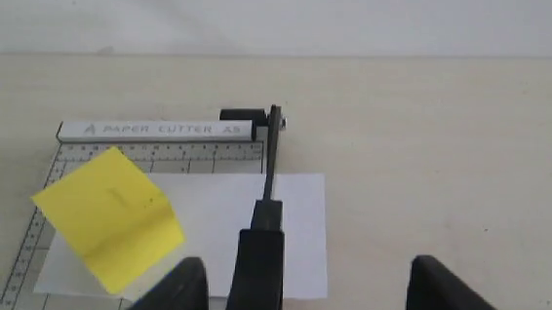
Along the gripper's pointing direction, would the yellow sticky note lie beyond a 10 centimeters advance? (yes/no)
Yes
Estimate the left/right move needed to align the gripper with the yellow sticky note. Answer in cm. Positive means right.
-12.1
